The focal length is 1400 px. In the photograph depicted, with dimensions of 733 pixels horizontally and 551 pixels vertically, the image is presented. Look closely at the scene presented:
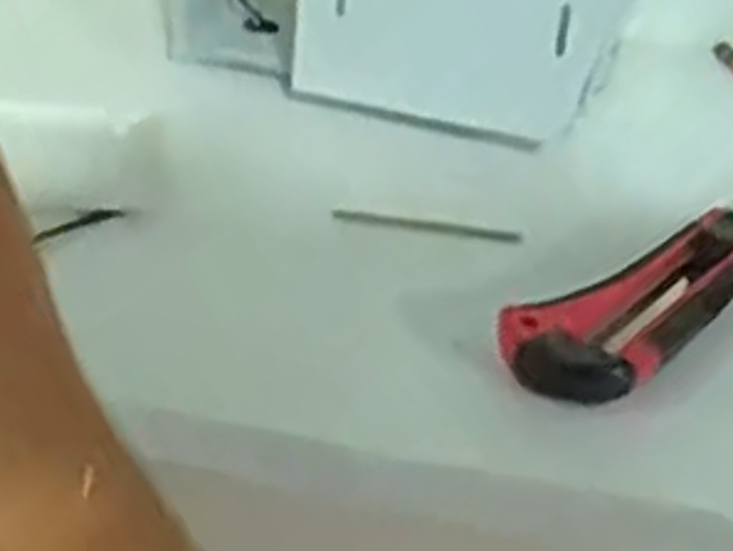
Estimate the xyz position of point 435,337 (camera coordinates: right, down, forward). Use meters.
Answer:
(0.023, 0.020, 0.466)

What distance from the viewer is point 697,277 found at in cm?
50.0

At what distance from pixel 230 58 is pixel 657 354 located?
0.762 feet

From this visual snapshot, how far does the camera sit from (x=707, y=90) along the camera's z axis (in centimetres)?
64.7

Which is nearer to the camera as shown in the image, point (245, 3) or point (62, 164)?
point (62, 164)

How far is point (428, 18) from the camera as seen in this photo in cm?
54.4

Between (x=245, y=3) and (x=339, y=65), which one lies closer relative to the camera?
(x=339, y=65)

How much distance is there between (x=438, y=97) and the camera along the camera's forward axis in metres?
0.564

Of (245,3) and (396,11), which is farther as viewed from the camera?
(245,3)

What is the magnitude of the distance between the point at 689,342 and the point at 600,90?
14.3 cm

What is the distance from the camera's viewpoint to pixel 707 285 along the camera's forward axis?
1.640 ft

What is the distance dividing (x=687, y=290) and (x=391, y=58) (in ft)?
0.487

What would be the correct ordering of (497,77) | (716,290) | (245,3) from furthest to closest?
(245,3) → (497,77) → (716,290)

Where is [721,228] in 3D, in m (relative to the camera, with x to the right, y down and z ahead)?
(0.125, -0.016, 0.505)

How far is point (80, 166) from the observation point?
0.534 metres

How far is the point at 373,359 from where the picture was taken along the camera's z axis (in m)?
0.472

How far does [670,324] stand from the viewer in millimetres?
498

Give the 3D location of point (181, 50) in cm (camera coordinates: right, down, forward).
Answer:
(-8.3, -10.0, 62.6)

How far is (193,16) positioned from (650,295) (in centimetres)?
24.4

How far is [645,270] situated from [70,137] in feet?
0.722

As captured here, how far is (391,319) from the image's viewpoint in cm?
47.0

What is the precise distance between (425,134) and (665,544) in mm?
205

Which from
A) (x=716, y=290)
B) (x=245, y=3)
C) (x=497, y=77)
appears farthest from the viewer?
(x=245, y=3)
